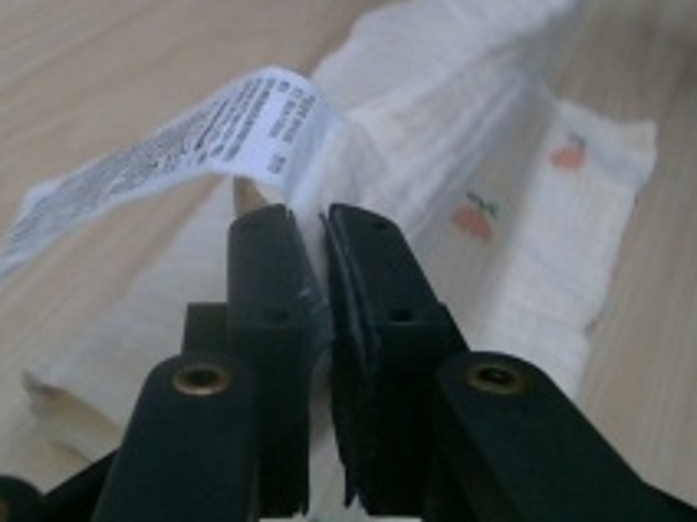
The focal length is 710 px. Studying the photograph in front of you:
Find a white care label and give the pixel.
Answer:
(159,162)

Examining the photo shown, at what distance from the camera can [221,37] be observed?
0.319m

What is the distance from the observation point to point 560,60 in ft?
1.285

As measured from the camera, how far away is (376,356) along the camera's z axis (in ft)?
0.252

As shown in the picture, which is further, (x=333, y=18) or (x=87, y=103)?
(x=333, y=18)

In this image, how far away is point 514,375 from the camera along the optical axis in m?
0.073

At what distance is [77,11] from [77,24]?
0.010 m

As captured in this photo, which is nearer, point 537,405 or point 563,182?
point 537,405

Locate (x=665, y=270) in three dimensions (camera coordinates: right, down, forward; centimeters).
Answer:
(12.3, 0.3, 30.4)

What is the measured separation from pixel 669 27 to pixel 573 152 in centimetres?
17.3

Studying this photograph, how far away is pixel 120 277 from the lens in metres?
0.221

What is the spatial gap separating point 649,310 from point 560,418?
23.9 cm

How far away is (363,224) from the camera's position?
9.8cm

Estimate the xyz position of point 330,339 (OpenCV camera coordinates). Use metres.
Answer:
(-0.003, 0.010, 0.092)

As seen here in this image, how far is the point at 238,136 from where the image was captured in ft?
0.314

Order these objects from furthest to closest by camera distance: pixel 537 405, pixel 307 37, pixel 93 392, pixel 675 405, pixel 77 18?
pixel 307 37
pixel 77 18
pixel 675 405
pixel 93 392
pixel 537 405

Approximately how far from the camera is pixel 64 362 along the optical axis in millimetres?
187
